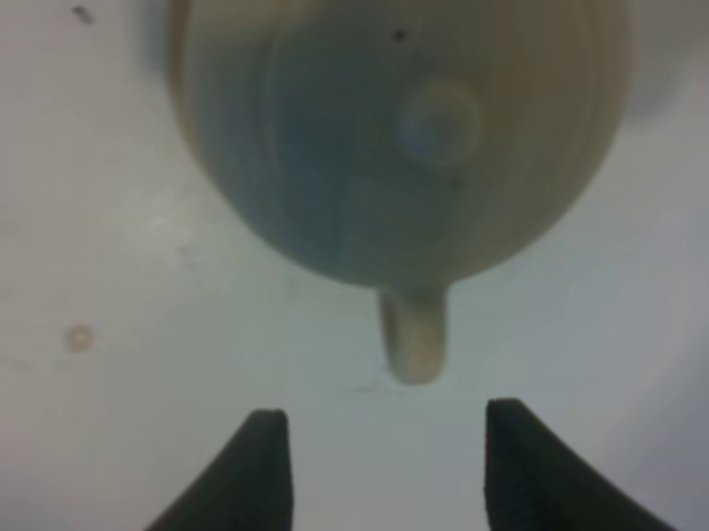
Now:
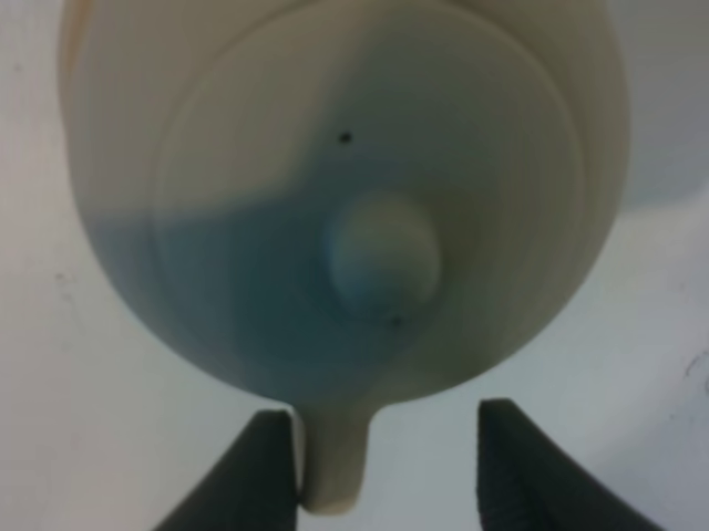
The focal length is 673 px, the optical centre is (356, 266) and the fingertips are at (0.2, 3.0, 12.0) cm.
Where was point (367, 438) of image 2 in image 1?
[445, 311]
